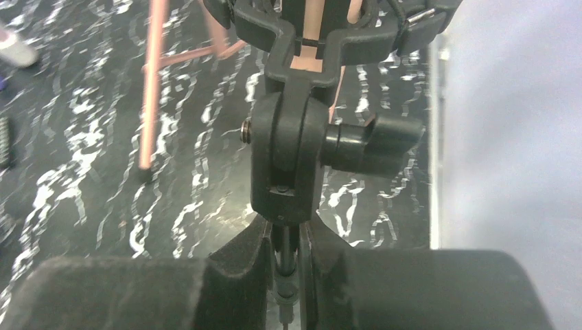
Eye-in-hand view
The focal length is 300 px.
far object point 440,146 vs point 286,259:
Point 440,146
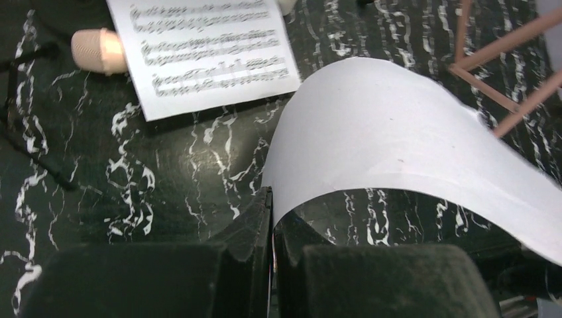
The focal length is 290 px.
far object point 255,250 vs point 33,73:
Point 33,73
